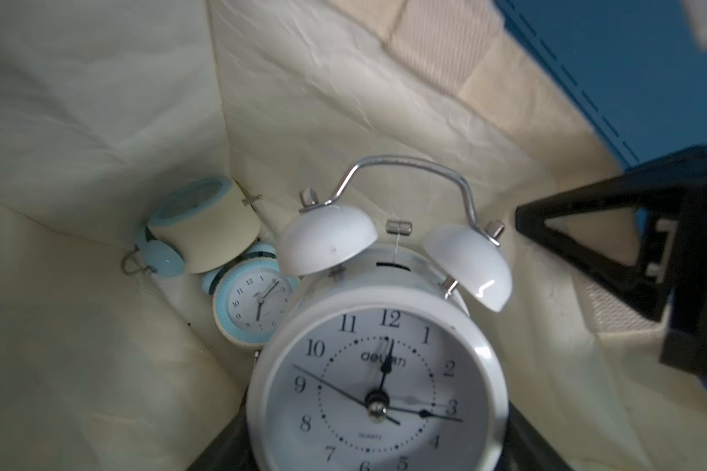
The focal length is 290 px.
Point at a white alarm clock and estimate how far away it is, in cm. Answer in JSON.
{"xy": [378, 402], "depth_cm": 8.0}
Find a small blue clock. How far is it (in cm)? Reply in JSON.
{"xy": [252, 292], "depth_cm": 28.1}
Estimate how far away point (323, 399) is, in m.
0.08
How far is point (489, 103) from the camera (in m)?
0.14
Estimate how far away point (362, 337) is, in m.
0.08
